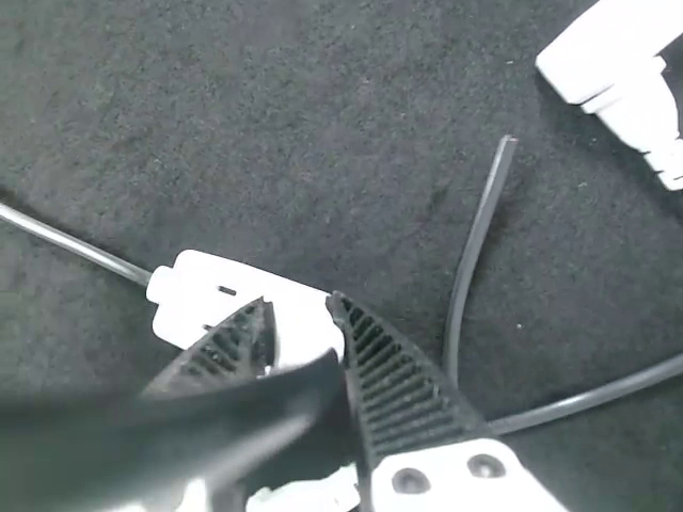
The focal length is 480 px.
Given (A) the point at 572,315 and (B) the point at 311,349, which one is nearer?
(B) the point at 311,349

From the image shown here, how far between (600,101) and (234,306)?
12.5 centimetres

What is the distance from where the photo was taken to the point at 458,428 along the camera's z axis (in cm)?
8.7

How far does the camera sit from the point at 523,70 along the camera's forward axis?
6.32 inches

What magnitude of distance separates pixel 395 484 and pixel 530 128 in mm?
124

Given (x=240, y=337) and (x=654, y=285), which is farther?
(x=654, y=285)

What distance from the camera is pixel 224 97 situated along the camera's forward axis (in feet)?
0.550

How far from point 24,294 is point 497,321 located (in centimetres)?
15.7

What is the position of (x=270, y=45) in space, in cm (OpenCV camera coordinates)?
(-2.2, -7.1, 16.9)

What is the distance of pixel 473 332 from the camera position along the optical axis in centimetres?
15.1

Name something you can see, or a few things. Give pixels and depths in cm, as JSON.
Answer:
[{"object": "white two-prong plug", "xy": [208, 294], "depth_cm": 13.9}]

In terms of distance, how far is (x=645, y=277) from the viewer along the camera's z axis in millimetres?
149

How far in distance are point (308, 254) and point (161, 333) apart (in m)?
0.051

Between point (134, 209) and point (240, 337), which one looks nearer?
point (240, 337)

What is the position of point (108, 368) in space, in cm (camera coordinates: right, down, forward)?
(-7.4, 3.9, 15.9)

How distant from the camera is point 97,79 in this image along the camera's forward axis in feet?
0.566

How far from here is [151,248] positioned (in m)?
0.163

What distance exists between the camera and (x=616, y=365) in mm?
147
